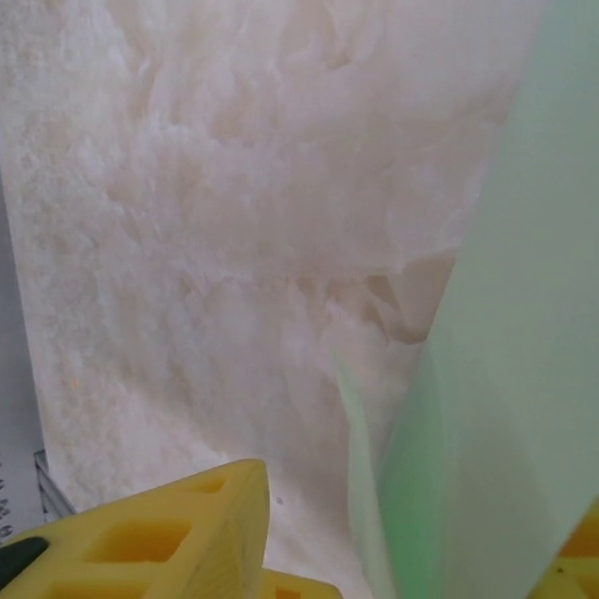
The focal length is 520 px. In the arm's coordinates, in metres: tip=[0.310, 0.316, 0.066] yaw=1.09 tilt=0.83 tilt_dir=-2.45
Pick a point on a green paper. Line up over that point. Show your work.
Green paper: at (570, 393)
Going straight down, the gripper lands at: (521, 399)
Error right in the picture: about 0.012 m
Error up in the picture: about 0.005 m
Picture right, in the arm's axes = (cos(yaw), sin(yaw)) = (cos(1.09), sin(1.09)) = (0.462, 0.887)
Picture up, in the arm's axes = (-sin(yaw), cos(yaw)) = (-0.887, 0.462)
Move = error right * picture right + error up * picture up = 0.012 * (0.462, 0.887) + 0.005 * (-0.887, 0.462) = (0.001, 0.013) m
Goal = tip + move = (0.310, 0.316) + (0.001, 0.013) = (0.311, 0.329) m
Length of the move = sqrt(0.001^2 + 0.013^2) = 0.013 m
Lined up before the move (within 0.02 m)? 0.013 < 0.02, so yes
